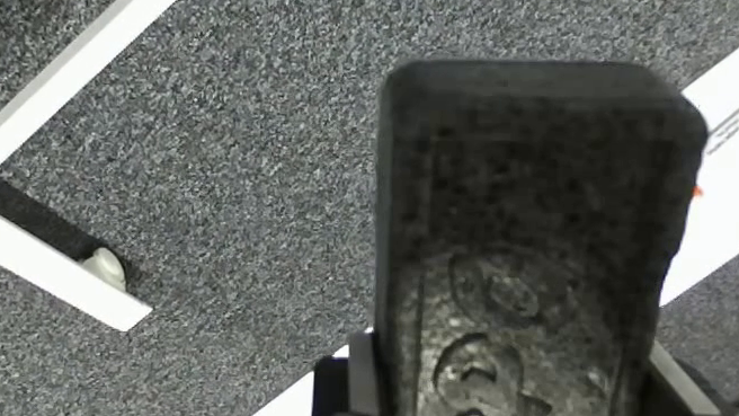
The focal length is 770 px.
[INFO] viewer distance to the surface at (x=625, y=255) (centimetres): 13.6
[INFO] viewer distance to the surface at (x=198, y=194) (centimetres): 120.7
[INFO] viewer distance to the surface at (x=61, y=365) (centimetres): 131.1
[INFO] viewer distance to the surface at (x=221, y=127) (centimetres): 115.6
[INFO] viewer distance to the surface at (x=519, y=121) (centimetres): 12.8
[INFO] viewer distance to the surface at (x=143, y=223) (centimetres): 120.1
